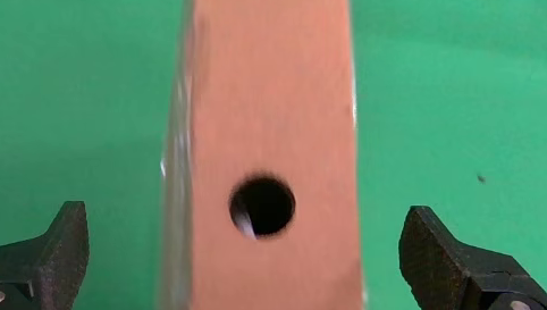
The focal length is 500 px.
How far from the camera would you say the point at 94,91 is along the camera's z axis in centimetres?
39.8

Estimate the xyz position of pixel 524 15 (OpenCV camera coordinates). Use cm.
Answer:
(22.8, -12.7, 49.0)

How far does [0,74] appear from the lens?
38.7 centimetres

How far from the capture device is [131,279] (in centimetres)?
36.9

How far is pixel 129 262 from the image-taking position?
0.372m

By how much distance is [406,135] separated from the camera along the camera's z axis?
0.439 meters

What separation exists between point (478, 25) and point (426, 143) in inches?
4.95

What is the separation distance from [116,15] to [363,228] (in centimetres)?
27.3

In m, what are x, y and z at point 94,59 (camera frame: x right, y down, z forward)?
(-0.149, -0.080, 0.404)

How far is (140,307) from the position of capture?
0.366 m

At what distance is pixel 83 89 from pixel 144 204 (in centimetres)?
10.9

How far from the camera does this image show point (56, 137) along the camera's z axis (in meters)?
0.384

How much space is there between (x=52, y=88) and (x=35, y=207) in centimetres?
9.9

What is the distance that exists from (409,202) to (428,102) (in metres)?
0.091

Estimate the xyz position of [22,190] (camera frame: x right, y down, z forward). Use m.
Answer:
(-0.198, 0.027, 0.370)

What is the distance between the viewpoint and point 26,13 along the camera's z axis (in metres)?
0.403

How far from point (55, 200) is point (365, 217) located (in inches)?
9.87

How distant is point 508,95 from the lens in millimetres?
467
